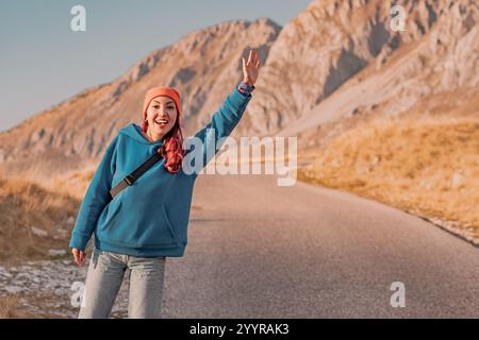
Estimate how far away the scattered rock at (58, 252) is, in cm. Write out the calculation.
Edge pixels: (47, 252), (67, 252)
Real size ≈ 31.4 cm
Size in the image = 67 - 47 = 20 px
Focal length ≈ 580 px
Distance = focal length · real size / size in the image = 580 · 31.4 / 20 = 910.6 cm
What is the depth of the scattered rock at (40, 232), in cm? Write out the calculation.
Edge pixels: (30, 228), (47, 235)
Real size ≈ 32.7 cm
Size in the image = √((47 - 30)² + (235 - 228)²) = 18 px
Distance = focal length · real size / size in the image = 580 · 32.7 / 18 = 1053.7 cm
